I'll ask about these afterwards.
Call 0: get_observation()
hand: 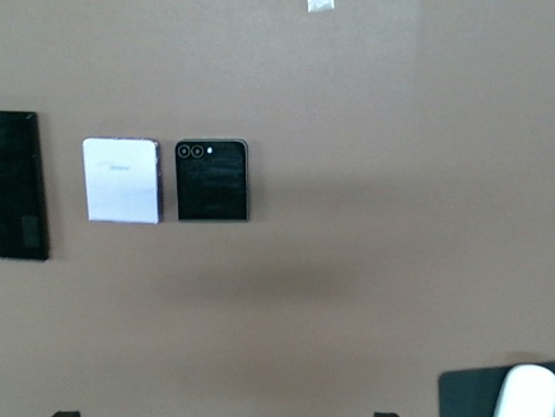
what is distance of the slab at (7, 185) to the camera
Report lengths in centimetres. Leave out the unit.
50.3
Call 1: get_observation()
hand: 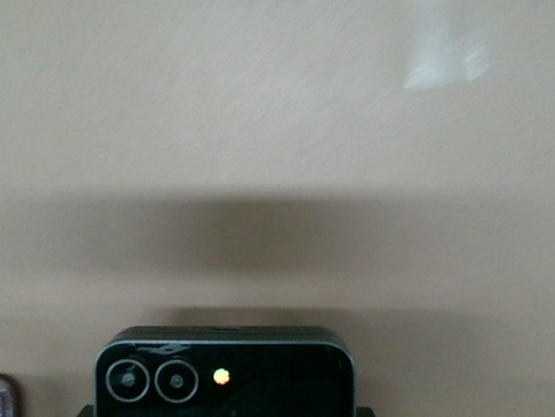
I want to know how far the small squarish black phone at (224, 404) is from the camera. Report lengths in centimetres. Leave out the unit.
12.9
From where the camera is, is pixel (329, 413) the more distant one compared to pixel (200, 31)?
no
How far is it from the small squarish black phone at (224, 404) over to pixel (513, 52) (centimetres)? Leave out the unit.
15.0
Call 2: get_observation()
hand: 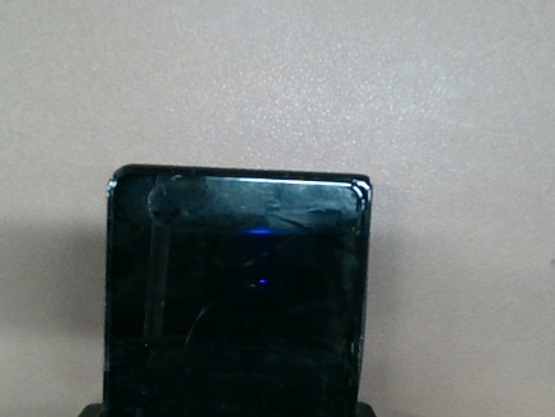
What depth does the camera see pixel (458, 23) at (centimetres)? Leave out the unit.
14.2
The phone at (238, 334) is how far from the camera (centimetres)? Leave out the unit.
13.1
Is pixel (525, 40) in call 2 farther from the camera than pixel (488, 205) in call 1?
no
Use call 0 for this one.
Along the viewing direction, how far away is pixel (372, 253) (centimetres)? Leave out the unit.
52.7
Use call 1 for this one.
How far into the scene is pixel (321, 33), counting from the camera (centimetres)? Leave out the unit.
17.5
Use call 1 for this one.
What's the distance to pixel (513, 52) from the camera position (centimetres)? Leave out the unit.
17.5
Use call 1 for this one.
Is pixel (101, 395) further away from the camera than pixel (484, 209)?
no
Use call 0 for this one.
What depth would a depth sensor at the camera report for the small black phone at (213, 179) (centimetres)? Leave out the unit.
50.7
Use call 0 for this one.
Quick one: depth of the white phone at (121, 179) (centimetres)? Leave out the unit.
49.6
